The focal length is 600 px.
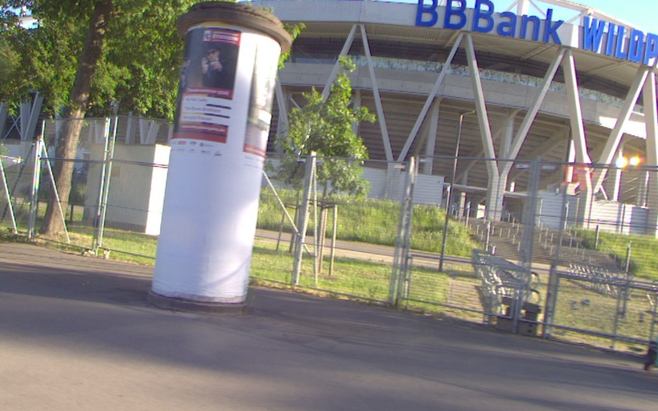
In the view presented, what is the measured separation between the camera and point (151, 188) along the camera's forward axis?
2357cm

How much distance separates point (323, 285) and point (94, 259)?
17.0ft

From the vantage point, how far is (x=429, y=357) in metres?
7.17

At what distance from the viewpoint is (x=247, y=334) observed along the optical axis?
705 cm

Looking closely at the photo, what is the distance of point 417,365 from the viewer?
6.63 meters

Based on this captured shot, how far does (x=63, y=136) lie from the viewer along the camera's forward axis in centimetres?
1696

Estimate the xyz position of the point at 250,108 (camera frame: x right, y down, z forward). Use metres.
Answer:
(-1.07, -1.27, 8.20)

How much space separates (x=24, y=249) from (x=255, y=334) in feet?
28.2

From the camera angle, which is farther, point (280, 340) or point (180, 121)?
point (180, 121)

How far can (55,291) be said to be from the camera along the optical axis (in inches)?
324

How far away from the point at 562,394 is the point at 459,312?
5.58 m

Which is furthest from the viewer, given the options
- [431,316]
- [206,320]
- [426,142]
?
[426,142]

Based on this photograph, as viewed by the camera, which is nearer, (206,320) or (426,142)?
(206,320)

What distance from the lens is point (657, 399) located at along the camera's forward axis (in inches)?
263

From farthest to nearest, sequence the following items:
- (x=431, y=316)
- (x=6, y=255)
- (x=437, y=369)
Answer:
1. (x=6, y=255)
2. (x=431, y=316)
3. (x=437, y=369)

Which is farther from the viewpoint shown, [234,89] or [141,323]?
[234,89]

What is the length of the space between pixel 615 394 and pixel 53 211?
1525 cm

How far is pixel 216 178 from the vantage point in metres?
7.96

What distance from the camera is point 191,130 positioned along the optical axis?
8.04 metres

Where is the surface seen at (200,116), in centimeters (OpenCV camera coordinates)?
(-173, -115, 803)

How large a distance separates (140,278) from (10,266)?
2274 mm

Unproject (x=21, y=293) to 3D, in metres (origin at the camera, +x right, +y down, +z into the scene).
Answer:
(-4.15, 1.14, 7.68)

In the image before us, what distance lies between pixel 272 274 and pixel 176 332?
7414mm
